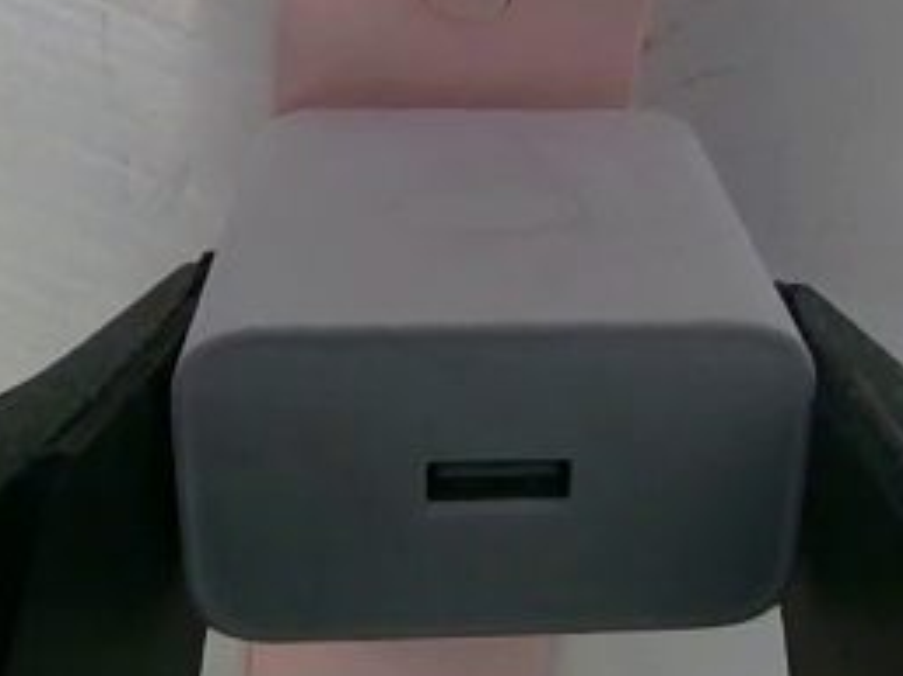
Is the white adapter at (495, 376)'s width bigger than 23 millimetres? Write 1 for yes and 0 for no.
1
